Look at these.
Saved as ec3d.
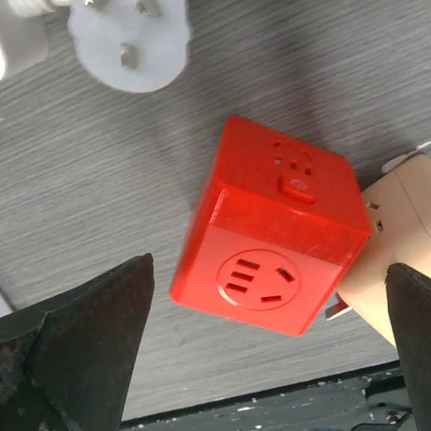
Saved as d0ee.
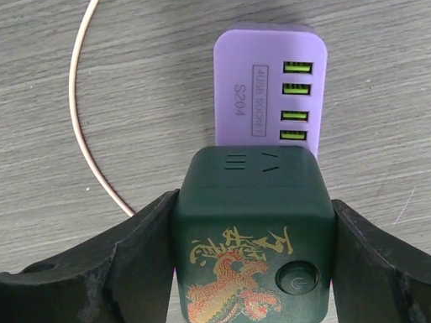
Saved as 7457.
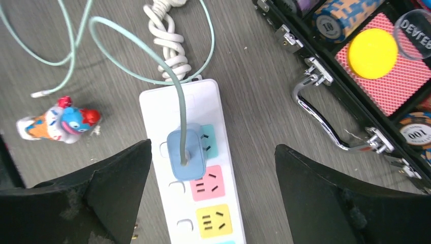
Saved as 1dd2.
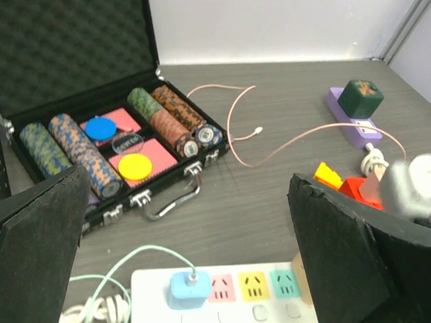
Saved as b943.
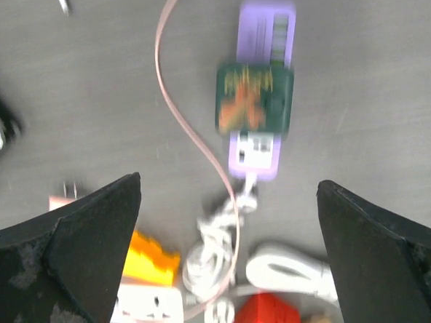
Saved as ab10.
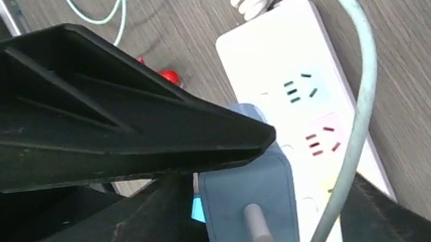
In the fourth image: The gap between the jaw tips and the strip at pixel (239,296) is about 0.297 m.
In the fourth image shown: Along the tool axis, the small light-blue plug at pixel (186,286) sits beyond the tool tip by 0.023 m.
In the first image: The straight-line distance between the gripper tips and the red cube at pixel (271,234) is 0.017 m.
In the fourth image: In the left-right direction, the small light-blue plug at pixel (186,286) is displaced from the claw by 0.006 m to the left.
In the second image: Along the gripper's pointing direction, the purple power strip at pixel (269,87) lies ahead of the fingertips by 0.042 m.
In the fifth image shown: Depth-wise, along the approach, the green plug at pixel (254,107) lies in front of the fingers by 0.088 m.
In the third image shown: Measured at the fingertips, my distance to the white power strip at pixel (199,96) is 0.077 m.
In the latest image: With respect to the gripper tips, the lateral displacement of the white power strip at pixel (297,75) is 0.020 m to the right.
